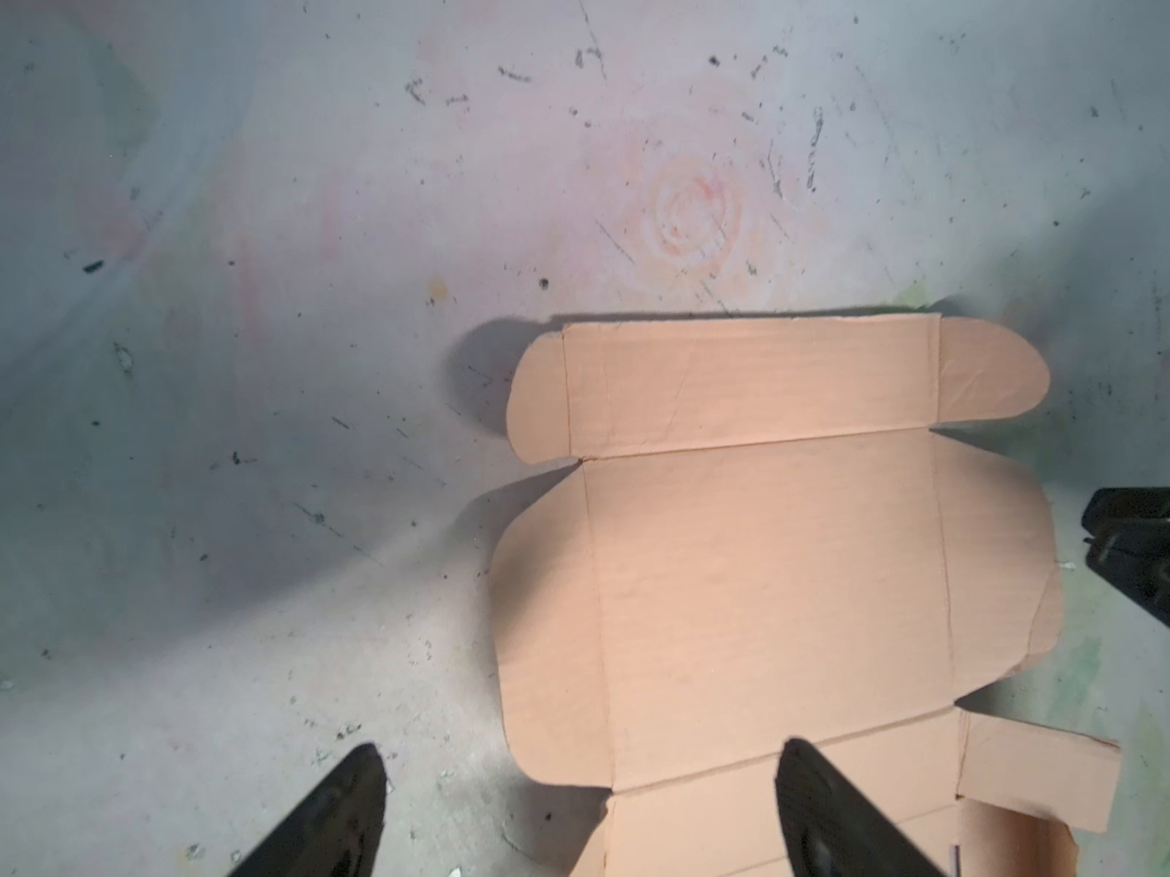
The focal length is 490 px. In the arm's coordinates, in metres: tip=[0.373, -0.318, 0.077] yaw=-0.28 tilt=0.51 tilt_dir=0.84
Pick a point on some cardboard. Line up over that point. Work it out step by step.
Cardboard: at (783, 568)
Spot straight below the gripper: (528, 661)
Error right in the image ≈ 0.092 m
Error up in the image ≈ 0.020 m
Image right, in the arm's axes = (cos(yaw), sin(yaw)) = (cos(-0.28), sin(-0.28)) = (0.961, -0.276)
Image up, in the arm's axes = (-sin(yaw), cos(yaw)) = (0.276, 0.961)
Move = error right × image right + error up × image up = 0.092 × (0.961, -0.276) + 0.020 × (0.276, 0.961) = (0.094, -0.006) m
New position = tip + move = (0.373, -0.318) + (0.094, -0.006) = (0.467, -0.324) m
Distance to move = √(0.094² + (-0.006)²) = 0.094 m
Lined up before moving (within 0.02 m)? 0.094 ≥ 0.02, so no
